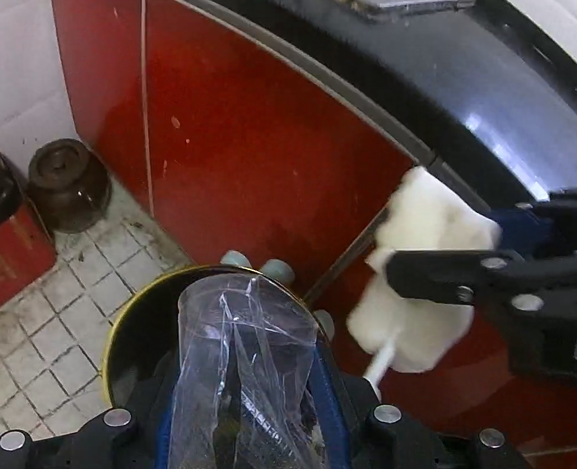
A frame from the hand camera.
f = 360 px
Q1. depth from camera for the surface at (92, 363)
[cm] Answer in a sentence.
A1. Measured from the camera, the surface at (92, 363) is 71.3 centimeters away.

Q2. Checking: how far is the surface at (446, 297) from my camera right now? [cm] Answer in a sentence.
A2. From the viewpoint of this photo, the surface at (446, 297) is 10.8 centimeters away.

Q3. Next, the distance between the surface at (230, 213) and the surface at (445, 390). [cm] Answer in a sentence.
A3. From the surface at (230, 213) to the surface at (445, 390) it is 40.2 centimeters.

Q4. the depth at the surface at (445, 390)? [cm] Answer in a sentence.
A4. Looking through the camera, the surface at (445, 390) is about 41.6 centimeters away.

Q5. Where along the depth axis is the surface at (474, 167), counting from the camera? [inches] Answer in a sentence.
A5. From where the picture was taken, the surface at (474, 167) is about 8.1 inches away.

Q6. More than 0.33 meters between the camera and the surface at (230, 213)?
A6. Yes

